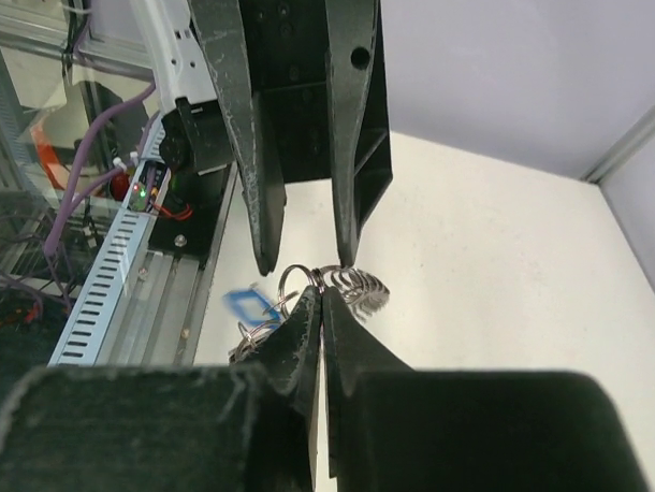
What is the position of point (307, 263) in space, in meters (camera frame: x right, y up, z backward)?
(-0.025, -0.022, -0.531)

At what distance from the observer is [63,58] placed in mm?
653

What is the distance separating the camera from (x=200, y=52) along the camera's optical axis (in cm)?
42.0

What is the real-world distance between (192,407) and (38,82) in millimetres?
920

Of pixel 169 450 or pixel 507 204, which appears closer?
pixel 169 450

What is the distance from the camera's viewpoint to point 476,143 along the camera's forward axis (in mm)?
841

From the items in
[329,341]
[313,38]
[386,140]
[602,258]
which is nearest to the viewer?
[329,341]

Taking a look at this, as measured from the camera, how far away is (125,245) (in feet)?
1.572

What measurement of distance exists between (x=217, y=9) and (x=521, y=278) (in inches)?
22.94

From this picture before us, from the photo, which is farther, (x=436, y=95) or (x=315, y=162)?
(x=436, y=95)

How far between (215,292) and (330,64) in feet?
1.168

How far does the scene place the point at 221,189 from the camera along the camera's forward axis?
538 millimetres

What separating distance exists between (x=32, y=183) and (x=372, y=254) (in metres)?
0.848

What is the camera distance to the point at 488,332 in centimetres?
54.6

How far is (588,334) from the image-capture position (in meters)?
0.592

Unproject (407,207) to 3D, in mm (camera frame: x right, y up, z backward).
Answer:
(123, 59, -645)

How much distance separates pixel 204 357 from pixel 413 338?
24.5cm

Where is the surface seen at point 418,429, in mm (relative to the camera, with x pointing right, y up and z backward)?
(7, -14, -31)

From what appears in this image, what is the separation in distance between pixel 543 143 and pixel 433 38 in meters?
0.333

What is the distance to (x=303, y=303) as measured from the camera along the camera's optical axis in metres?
0.123

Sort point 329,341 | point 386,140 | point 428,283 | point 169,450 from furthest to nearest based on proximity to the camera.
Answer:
1. point 428,283
2. point 386,140
3. point 329,341
4. point 169,450

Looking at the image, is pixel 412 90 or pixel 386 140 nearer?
pixel 386 140

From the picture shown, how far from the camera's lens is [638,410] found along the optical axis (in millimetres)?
536
